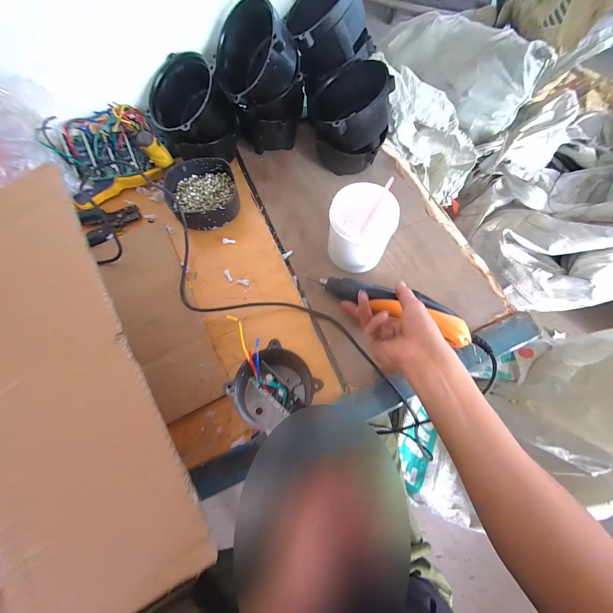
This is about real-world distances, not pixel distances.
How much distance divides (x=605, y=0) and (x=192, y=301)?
66.03 inches

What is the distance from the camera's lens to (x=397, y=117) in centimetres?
58.7

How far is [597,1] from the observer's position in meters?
0.94

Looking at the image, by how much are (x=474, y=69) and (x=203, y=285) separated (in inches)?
56.48

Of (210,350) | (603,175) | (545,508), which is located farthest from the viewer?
(603,175)

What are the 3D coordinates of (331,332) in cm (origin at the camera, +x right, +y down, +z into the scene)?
(3.9, 4.1, 42.0)

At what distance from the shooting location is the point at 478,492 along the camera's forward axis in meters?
0.26

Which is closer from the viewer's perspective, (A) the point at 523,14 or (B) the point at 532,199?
(B) the point at 532,199

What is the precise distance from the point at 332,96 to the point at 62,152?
480mm

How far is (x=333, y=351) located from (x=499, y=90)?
131.9 centimetres

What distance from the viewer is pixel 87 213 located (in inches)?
18.83

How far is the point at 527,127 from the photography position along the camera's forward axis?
120.1 cm

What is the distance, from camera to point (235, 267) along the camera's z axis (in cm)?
45.8

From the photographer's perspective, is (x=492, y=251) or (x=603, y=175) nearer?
(x=492, y=251)

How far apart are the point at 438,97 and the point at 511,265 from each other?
66.0cm

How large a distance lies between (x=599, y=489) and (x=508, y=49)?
4.767ft

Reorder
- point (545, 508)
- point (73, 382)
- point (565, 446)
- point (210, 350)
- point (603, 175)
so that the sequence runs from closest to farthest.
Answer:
point (545, 508) < point (73, 382) < point (210, 350) < point (565, 446) < point (603, 175)

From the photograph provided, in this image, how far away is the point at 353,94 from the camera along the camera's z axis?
47.0 cm

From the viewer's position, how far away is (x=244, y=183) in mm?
521

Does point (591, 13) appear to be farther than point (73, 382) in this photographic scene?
Yes

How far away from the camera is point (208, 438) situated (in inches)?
14.05

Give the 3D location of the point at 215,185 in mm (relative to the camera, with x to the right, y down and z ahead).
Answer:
(-165, -220, 487)

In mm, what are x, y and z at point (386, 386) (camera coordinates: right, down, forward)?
(112, 112, 376)
